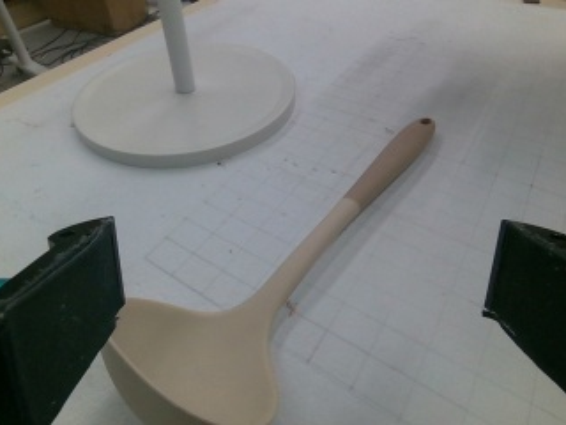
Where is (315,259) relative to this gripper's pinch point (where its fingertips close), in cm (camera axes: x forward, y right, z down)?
(12.4, 1.5, 2.1)

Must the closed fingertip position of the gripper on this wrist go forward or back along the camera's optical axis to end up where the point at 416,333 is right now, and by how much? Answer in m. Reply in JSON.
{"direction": "forward", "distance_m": 0.091}

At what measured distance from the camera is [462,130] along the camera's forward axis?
13.12 inches

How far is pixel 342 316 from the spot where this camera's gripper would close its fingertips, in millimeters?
113

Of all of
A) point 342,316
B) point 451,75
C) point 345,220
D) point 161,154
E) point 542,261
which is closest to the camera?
point 542,261

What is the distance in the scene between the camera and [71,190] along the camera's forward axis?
28.2cm

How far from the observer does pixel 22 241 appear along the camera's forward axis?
9.74 inches

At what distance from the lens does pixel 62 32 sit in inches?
81.36

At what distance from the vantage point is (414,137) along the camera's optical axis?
303 mm

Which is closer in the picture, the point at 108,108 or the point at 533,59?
the point at 108,108

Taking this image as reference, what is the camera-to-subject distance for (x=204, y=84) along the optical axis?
370mm

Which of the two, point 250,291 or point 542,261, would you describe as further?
point 250,291

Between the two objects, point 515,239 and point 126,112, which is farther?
point 126,112

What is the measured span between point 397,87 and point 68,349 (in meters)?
0.38

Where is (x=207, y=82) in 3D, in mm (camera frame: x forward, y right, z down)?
(372, -74, -127)

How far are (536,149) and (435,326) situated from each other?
19.6 cm

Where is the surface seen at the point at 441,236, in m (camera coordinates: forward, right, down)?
(0.252, 0.102, 0.015)

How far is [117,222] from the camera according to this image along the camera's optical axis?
259mm

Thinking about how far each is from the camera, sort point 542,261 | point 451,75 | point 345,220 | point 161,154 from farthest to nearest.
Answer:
point 451,75 → point 161,154 → point 345,220 → point 542,261

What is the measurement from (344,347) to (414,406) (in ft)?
0.13

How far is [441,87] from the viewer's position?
38.4 centimetres

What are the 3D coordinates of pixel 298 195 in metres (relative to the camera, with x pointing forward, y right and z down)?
(0.278, 0.010, -0.012)

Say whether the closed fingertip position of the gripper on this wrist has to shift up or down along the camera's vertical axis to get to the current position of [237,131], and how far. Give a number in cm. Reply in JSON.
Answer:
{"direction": "up", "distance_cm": 7.4}

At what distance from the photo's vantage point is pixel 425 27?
1.596 ft

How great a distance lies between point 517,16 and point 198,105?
44.0 centimetres

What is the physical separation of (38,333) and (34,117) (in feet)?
1.22

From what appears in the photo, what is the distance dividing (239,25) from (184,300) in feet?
1.35
